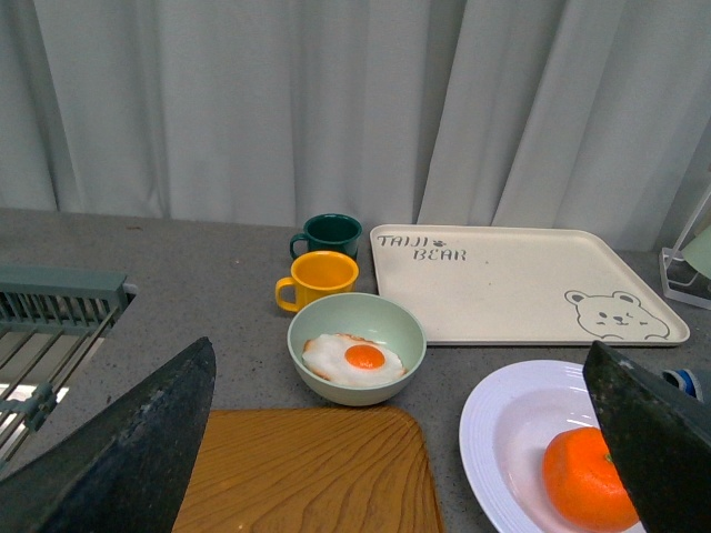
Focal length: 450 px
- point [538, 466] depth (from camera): 38 cm
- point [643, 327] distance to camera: 55 cm
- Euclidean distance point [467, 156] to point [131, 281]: 50 cm
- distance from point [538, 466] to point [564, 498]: 6 cm
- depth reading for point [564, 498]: 32 cm
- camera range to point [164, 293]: 56 cm
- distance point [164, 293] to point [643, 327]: 61 cm
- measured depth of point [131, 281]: 59 cm
